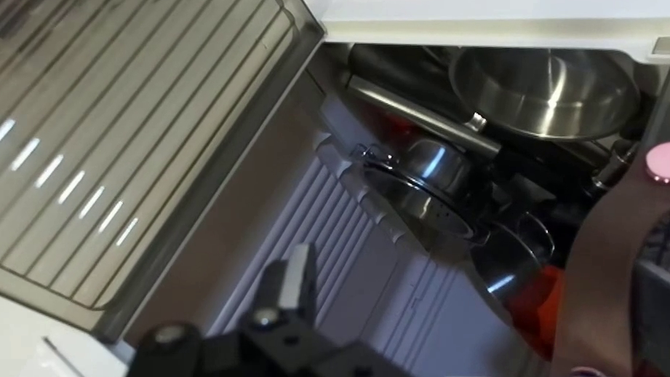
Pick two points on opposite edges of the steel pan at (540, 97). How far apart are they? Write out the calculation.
Real span ≈ 9.9 cm
Edges: (456, 93), (640, 96)
Apparent span = √((640 − 456)² + (96 − 93)²) = 184 px
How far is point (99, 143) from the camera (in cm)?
24.3
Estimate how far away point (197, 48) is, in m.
0.270
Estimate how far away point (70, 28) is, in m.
0.225
